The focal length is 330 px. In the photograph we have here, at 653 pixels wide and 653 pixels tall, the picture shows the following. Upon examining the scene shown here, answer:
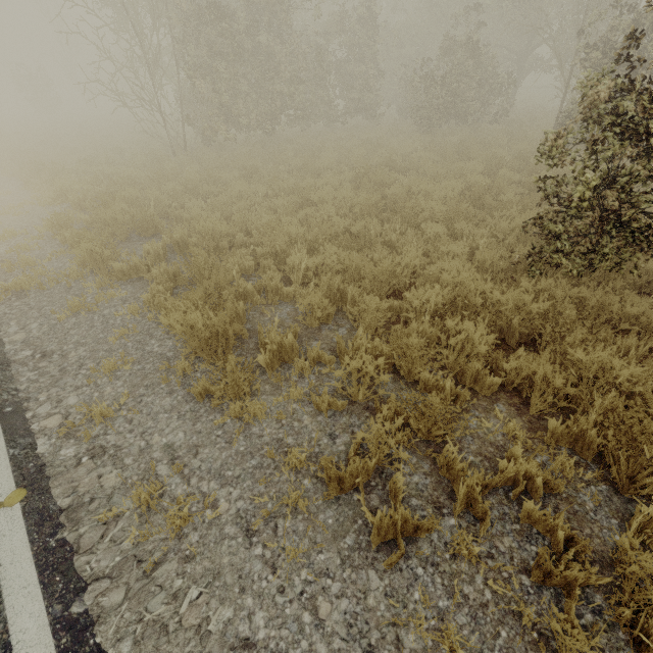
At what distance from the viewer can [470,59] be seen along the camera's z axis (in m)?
14.0

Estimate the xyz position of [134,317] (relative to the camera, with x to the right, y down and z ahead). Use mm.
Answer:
(-2745, -124, 4660)

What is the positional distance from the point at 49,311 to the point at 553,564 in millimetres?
6511

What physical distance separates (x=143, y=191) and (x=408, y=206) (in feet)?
26.2

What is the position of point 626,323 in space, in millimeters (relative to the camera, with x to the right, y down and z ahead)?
(3530, -30, 3836)

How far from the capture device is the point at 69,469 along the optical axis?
280 cm

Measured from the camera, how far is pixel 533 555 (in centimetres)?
221

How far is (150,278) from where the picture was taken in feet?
18.0

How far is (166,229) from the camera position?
7.19 meters

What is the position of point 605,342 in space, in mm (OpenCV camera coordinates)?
(3128, 177, 3660)

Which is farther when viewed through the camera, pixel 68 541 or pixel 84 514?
pixel 84 514

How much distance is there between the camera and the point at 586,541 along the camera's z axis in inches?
79.9

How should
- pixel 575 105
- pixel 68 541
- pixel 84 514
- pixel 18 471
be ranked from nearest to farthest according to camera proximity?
pixel 68 541 → pixel 84 514 → pixel 18 471 → pixel 575 105

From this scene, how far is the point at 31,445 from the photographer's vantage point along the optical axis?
9.75 feet

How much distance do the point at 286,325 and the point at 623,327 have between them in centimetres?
410

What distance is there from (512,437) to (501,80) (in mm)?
20163

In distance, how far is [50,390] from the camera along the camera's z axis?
3.57 meters

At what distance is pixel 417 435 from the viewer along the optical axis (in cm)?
279

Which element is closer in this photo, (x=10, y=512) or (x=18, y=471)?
(x=10, y=512)

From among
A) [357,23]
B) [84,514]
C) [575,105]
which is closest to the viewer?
[84,514]

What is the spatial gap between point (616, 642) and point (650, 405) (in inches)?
77.4
